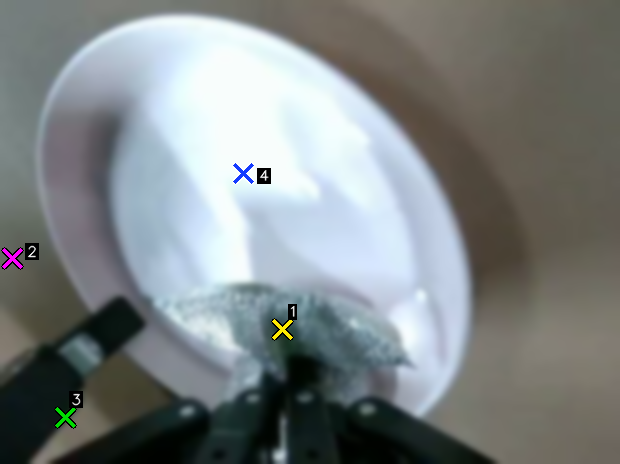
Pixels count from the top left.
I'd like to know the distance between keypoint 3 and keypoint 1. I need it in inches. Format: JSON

{"result_in": 4.1}

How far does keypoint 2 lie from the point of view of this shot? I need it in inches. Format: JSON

{"result_in": 9.7}

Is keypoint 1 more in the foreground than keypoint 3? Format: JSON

{"result": true}

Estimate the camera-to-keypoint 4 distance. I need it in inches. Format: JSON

{"result_in": 5.6}

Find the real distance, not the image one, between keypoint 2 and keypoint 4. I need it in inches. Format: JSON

{"result_in": 8.0}

